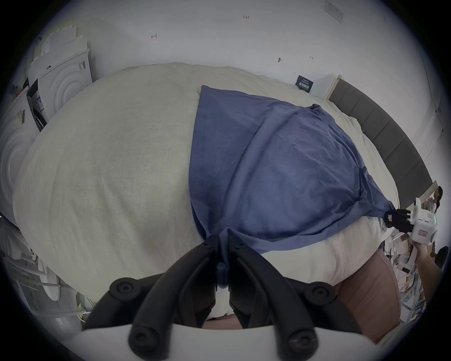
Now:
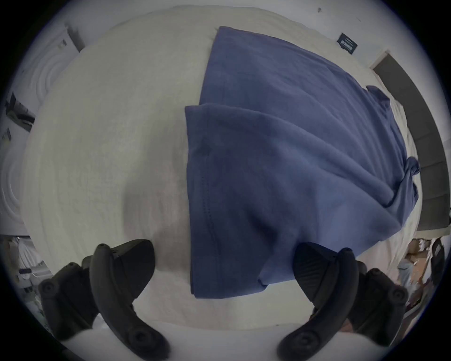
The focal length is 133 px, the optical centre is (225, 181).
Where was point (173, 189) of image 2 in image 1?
[181, 145]
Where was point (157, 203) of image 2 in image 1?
[173, 149]
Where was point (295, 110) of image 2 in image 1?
[236, 123]
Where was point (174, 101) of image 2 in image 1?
[183, 119]
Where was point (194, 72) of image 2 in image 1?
[192, 109]
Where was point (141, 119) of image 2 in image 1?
[167, 123]
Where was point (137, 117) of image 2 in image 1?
[165, 123]
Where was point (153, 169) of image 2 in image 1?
[173, 139]
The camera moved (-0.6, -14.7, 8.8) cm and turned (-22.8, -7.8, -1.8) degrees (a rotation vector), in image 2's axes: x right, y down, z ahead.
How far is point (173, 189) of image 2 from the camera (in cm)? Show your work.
Match in image 1: (181, 145)
Lens distortion: small
Corrected for the turn = (181, 145) rotated by (22.8, 7.8, 1.8) degrees = (196, 79)
Parallax in y = 79 - 189 = -110 px
Pixels from centre = 79 - 181 = -102 px
Depth = (focal length * move down - pixels from centre * move ahead) / parallax = (133 * (-14.7) - (-102) * 8.8) / (-110) = (-1955.1 - (-897.6)) / (-110) = -1057.5 / (-110) = 9.6 cm
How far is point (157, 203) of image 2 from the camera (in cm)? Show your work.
Match in image 1: (173, 149)
Lens distortion: too large to triangulate
Depth: about 8.8 cm
